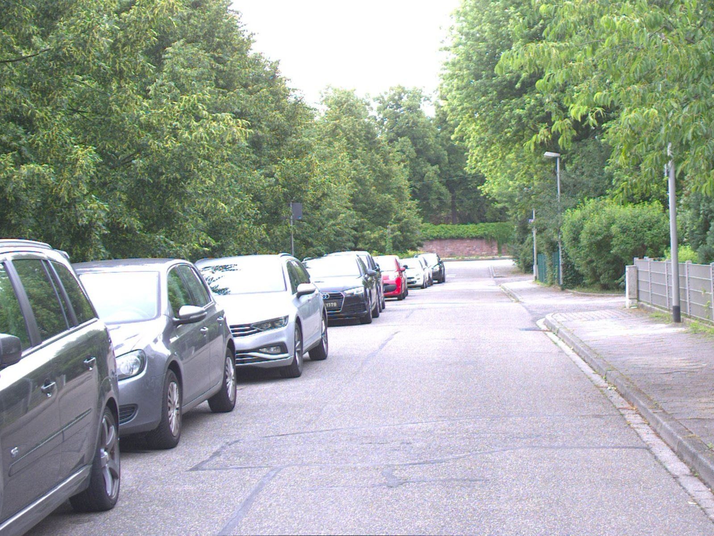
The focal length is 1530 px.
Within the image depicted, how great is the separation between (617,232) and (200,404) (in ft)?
104

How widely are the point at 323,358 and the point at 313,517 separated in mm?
11964

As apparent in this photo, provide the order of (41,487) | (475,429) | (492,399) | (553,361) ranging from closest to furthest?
(41,487) → (475,429) → (492,399) → (553,361)

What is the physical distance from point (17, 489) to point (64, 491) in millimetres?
1220

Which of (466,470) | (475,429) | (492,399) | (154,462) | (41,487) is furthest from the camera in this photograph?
(492,399)

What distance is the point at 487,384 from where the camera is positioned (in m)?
16.3

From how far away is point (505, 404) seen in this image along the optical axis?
560 inches

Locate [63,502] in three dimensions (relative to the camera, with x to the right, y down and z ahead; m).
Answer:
(-1.49, 1.18, 7.75)

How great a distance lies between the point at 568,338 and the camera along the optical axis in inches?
970

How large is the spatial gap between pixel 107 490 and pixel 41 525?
130 cm

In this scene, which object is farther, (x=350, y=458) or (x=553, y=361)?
(x=553, y=361)

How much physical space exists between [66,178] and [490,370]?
548cm

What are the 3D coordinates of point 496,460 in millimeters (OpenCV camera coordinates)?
(977, 1333, 10690)

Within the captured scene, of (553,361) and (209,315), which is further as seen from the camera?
(553,361)

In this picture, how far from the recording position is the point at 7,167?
58.7 ft

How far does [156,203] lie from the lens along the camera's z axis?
70.0ft

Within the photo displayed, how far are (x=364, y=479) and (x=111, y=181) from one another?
1223 cm

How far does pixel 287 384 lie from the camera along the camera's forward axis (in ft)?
55.5

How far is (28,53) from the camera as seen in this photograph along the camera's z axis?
21.8 metres

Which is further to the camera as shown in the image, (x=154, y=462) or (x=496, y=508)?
(x=154, y=462)

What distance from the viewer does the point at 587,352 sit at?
21163mm

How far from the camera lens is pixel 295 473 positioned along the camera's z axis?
10212 millimetres

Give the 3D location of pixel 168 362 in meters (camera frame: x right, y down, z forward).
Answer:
(-1.42, 0.71, 11.46)
